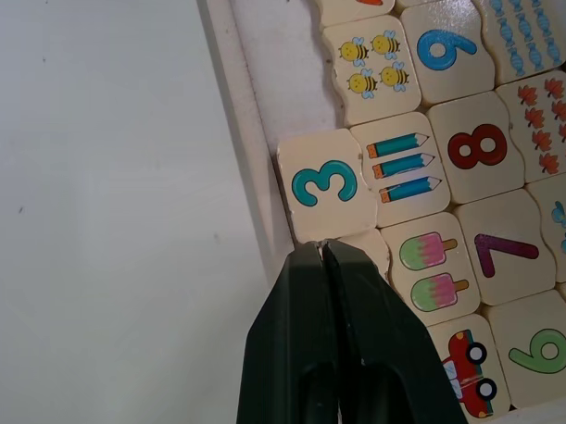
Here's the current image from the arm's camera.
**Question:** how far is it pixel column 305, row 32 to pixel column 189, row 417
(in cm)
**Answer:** 13.7 centimetres.

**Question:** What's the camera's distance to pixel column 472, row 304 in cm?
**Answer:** 12.0 centimetres.

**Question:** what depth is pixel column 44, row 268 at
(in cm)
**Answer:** 12.3 centimetres.

